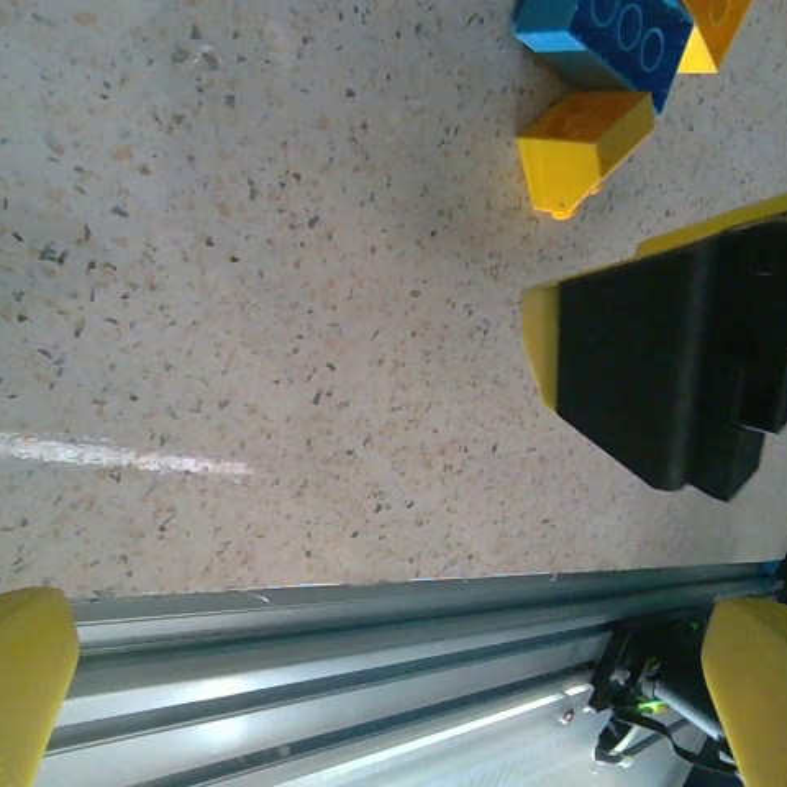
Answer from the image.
How far does the arm still need to advance before the fingertips are even with the blue lego at pixel (x=610, y=45)?
a. 16 centimeters
b. 25 centimeters
a
How far does the arm still need to advance before the fingertips are even with the yellow lego at pixel (x=587, y=131)?
a. 23 centimeters
b. 15 centimeters
c. 10 centimeters
b
In image terms, is the blue lego at pixel (x=610, y=45) left of the end effector?
a. Yes
b. No
b
To get the tool pointing straight at the yellow lego at pixel (x=587, y=131), which way do I go and by how much?
a. 6 centimeters right, 6 centimeters down
b. 6 centimeters right, 6 centimeters up
c. 6 centimeters left, 6 centimeters up
d. 6 centimeters left, 6 centimeters down
b
If I want the jaws centered on the blue lego at pixel (x=610, y=45) vertically in the wrist view, how far up or down do I go?
a. 8 centimeters down
b. 8 centimeters up
b
